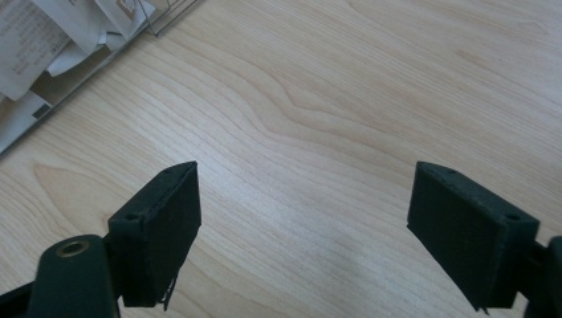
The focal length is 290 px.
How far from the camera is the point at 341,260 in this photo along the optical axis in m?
0.146

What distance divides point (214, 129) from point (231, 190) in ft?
0.138

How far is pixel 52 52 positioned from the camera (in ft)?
0.539

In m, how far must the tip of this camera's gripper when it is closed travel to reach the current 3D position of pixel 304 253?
0.055

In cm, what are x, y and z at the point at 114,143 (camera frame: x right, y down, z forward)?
(-10.0, -0.9, 17.4)

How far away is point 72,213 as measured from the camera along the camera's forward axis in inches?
6.12

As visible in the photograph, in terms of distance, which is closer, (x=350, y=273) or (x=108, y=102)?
(x=350, y=273)

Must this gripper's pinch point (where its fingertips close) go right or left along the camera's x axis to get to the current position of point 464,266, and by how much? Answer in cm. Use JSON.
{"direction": "right", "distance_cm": 3.9}

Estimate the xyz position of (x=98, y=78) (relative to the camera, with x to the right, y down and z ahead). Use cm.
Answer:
(-12.4, -5.4, 19.5)

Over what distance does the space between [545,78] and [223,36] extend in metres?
0.228

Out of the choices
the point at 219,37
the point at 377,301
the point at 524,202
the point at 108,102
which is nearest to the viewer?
the point at 377,301

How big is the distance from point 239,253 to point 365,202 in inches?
2.87

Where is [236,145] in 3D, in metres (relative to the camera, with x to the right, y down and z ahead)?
(-0.026, -0.008, 0.173)

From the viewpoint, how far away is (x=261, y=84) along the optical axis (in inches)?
7.61

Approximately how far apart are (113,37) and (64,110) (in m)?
0.057

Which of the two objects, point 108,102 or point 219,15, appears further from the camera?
point 219,15

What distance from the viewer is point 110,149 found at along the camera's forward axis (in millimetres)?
172

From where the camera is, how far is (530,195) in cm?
16.1

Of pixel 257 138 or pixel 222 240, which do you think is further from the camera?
pixel 257 138

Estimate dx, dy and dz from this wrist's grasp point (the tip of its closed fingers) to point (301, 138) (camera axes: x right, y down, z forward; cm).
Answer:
(0.4, -1.9, 6.3)

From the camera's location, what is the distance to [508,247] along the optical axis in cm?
6.3

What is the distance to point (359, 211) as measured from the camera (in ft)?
0.514

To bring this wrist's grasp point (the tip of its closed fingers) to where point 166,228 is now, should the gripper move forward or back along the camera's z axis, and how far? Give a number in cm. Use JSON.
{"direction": "back", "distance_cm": 4.0}

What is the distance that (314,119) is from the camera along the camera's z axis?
0.595ft

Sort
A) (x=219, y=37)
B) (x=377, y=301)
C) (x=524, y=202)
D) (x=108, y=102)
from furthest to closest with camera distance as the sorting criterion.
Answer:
(x=219, y=37)
(x=108, y=102)
(x=524, y=202)
(x=377, y=301)

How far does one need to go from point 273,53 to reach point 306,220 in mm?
121

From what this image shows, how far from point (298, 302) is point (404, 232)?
0.216ft
